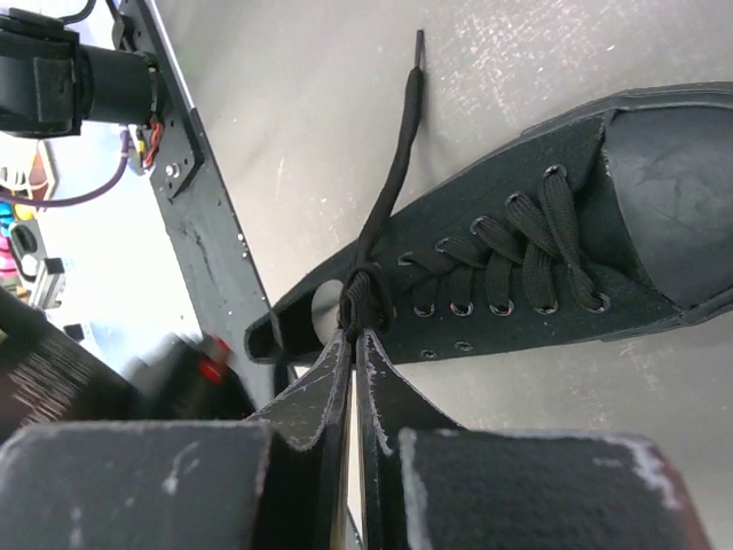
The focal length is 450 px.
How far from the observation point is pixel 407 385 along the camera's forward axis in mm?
98

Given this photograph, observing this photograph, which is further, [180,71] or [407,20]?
[180,71]

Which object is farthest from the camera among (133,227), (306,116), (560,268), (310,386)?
(133,227)

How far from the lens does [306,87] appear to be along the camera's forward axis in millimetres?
295

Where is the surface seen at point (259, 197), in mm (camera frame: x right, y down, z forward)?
(-83, -63, 350)

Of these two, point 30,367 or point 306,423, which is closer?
point 306,423

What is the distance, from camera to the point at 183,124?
0.394 meters

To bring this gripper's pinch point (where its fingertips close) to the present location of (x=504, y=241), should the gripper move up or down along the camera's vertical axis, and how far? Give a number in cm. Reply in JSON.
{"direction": "up", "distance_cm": 3.4}

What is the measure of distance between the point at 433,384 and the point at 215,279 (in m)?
0.236

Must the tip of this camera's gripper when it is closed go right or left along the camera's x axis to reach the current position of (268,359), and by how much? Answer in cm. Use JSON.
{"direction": "left", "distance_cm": 5.0}

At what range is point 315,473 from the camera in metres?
0.048

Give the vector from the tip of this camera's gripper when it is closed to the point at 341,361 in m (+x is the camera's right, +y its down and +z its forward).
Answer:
(-0.002, 0.001, -0.036)

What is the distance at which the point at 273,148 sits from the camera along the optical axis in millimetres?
329

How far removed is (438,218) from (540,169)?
4.8cm

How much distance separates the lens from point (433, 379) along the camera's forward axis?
0.861 ft

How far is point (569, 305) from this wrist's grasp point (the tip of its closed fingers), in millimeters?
76

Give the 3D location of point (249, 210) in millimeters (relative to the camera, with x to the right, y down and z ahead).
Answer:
(-95, -55, 362)

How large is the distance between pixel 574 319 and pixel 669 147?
62 mm

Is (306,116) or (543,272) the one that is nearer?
(543,272)

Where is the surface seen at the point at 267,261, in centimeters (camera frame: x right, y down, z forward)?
(-7.8, -1.3, 35.6)

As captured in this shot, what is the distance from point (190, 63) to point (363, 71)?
0.209m

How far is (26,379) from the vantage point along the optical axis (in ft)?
0.356

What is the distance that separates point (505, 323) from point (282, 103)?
0.746ft

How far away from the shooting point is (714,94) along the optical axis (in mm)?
130

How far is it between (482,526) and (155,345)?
1.845ft

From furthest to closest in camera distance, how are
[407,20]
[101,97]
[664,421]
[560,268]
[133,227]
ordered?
[133,227], [101,97], [407,20], [664,421], [560,268]

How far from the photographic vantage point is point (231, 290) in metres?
0.393
